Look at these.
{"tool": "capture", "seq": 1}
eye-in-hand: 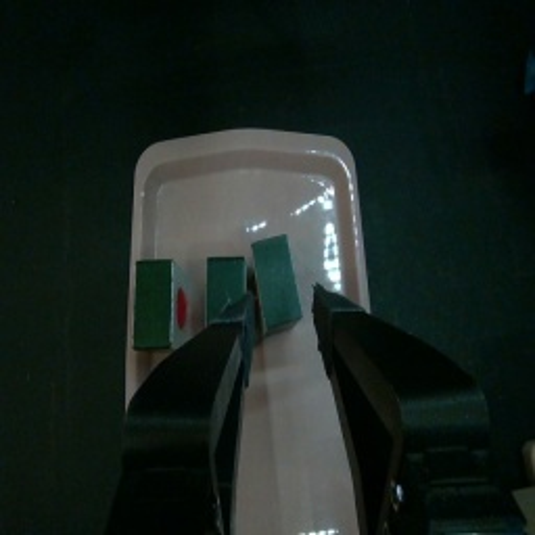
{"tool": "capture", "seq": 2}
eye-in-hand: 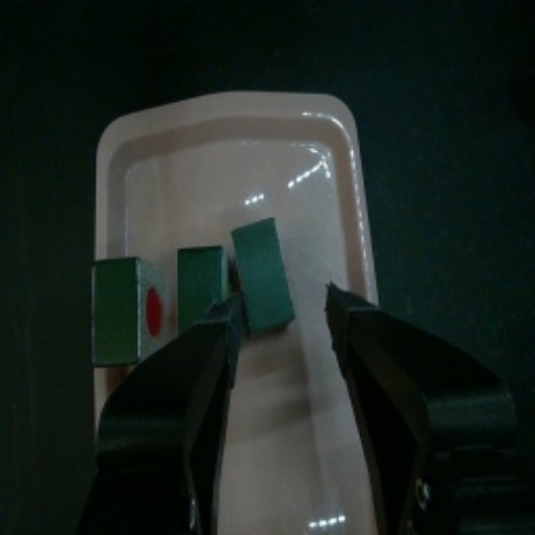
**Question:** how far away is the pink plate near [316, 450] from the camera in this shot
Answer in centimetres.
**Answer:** 16.4 centimetres

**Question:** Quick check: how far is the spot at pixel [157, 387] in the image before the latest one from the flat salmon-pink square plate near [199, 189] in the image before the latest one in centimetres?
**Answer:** 15.4 centimetres

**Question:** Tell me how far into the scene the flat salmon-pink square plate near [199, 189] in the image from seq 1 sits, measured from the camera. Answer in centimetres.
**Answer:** 21.9 centimetres

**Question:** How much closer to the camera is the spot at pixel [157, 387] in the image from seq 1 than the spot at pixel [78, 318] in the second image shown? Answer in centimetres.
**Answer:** 9.3 centimetres

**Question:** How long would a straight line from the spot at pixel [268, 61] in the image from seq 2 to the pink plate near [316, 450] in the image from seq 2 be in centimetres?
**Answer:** 16.4 centimetres

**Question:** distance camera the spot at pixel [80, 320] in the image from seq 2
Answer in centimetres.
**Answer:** 17.1 centimetres

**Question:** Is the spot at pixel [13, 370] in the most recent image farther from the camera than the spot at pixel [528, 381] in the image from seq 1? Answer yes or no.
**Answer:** no

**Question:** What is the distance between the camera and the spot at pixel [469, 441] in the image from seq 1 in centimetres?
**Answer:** 7.0 centimetres

